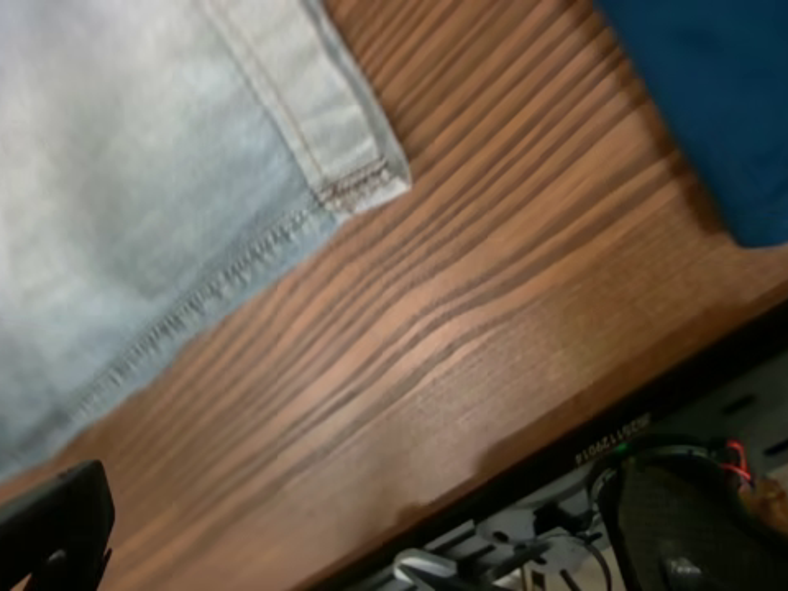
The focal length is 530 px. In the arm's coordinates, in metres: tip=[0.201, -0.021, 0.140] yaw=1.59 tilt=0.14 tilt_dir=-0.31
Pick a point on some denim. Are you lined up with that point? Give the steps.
Denim: pixel (122, 150)
Where the gripper would land: (395, 194)
Offset right in the picture ≈ -0.116 m
Offset up in the picture ≈ 0.012 m
Picture right, in the arm's axes = (cos(yaw), sin(yaw)) = (cos(1.59), sin(1.59)) = (-0.019, 1.000)
Picture up, in the arm's axes = (-sin(yaw), cos(yaw)) = (-1.000, -0.019)
Move = offset right × picture right + offset up × picture up = -0.116 × (-0.019, 1.000) + 0.012 × (-1.000, -0.019) = (-0.010, -0.116) m
Goal = tip + move = (0.201, -0.021) + (-0.010, -0.116) = (0.191, -0.137) m
Length of the move = √((-0.010)² + (-0.116)²) = 0.116 m
Lined up (within 0.02 m)? 0.116 ≥ 0.02, so no
